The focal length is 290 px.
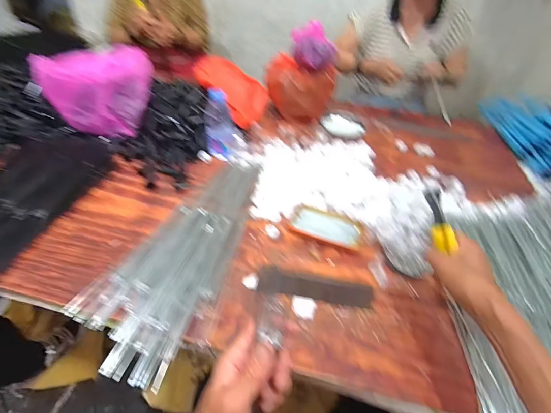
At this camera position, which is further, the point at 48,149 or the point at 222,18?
the point at 222,18

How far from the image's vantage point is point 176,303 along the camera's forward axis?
1.445 feet

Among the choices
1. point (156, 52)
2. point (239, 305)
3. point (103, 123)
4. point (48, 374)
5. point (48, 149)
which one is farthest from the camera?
point (156, 52)

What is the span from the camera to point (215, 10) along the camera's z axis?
1.930 meters

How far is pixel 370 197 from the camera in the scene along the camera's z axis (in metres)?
0.622

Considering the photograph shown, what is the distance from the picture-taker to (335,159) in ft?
2.404

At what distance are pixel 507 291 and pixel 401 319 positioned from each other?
0.186 meters

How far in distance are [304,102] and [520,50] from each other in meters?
1.072

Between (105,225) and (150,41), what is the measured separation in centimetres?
101.5

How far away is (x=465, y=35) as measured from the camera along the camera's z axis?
3.689 ft

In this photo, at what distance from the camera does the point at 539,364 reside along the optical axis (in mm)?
292

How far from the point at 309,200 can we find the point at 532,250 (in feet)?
1.329

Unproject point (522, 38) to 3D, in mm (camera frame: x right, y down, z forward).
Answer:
(1020, -693, 1199)

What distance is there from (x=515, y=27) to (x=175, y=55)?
1.476m

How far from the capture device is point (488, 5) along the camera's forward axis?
1.335 metres

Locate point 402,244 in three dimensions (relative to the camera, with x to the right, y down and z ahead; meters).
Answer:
(0.246, 0.073, 0.561)

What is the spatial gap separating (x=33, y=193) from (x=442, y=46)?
1.409 meters

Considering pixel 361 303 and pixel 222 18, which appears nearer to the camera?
pixel 361 303

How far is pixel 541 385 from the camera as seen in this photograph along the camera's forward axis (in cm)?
28.3

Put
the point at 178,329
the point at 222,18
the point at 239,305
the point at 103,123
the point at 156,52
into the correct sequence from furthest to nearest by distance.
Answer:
the point at 222,18
the point at 156,52
the point at 103,123
the point at 239,305
the point at 178,329

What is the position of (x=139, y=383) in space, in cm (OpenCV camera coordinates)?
(-17.1, 22.3, 36.5)

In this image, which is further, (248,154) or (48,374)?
(48,374)

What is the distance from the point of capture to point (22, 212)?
0.535 metres
